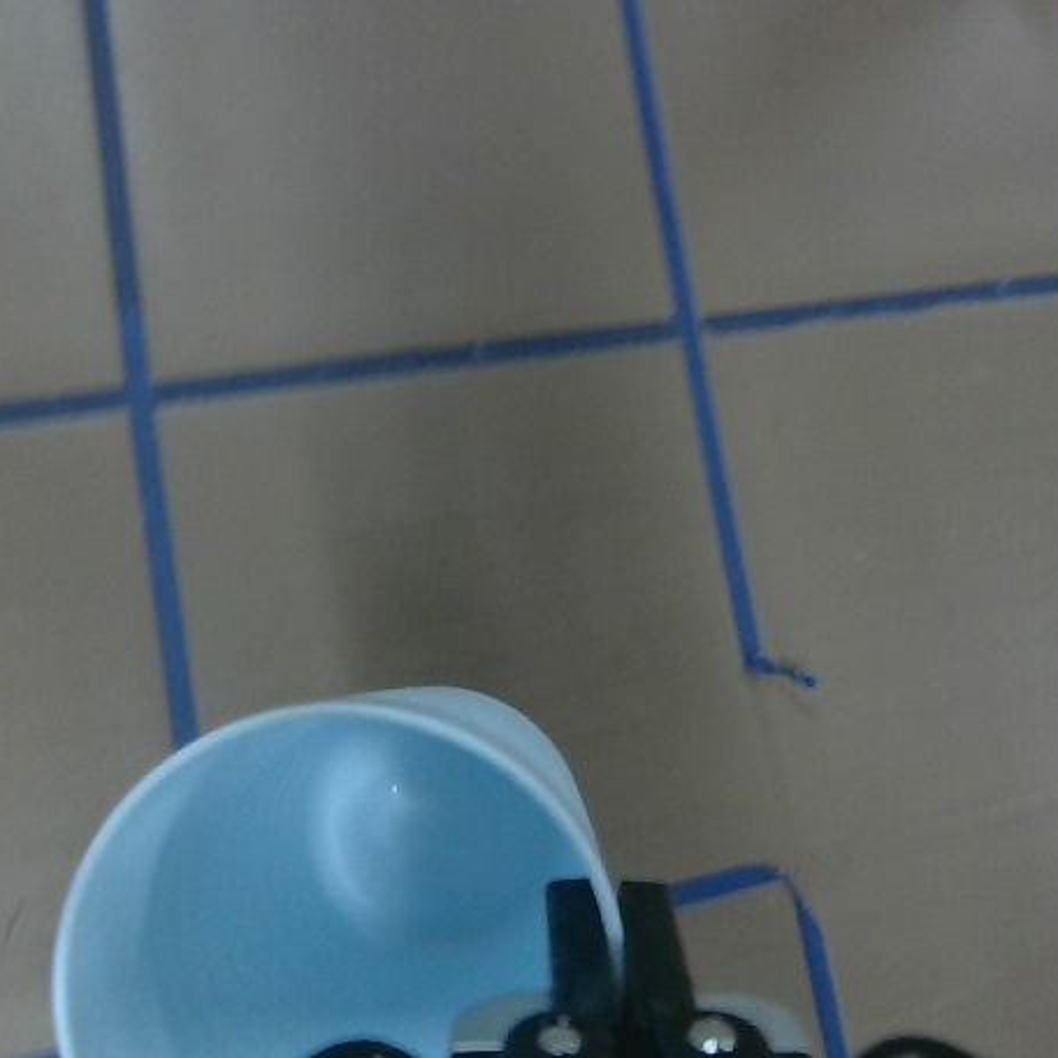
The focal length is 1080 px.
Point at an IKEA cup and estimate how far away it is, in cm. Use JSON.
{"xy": [325, 875], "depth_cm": 21.1}
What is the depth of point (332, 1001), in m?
0.199
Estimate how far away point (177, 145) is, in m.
0.457
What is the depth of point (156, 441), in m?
0.437
